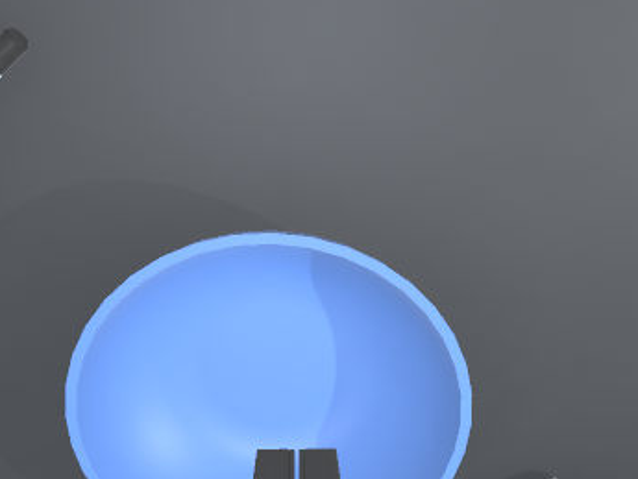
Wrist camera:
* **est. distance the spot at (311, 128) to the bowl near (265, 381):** 3 in
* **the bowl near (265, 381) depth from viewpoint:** 9 in
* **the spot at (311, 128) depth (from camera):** 8 in
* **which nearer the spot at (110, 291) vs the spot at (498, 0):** the spot at (498, 0)
